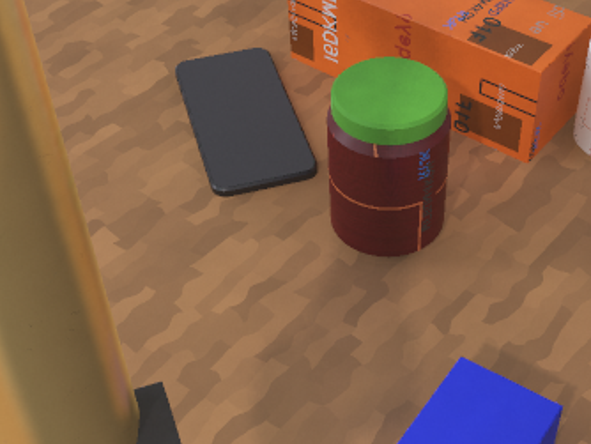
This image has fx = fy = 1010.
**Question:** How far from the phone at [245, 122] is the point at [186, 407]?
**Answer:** The distance separating the point at [186, 407] and the phone at [245, 122] is roughly 234 mm.

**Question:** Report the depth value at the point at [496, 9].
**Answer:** In camera coordinates, the point at [496, 9] has a depth of 678 mm.

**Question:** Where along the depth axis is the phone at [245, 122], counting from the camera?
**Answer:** Judging by eye, the phone at [245, 122] is 713 mm from the camera.

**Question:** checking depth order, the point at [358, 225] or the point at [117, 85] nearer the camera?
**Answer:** Of the point at [358, 225] and the point at [117, 85], nearest the camera position is the point at [358, 225].

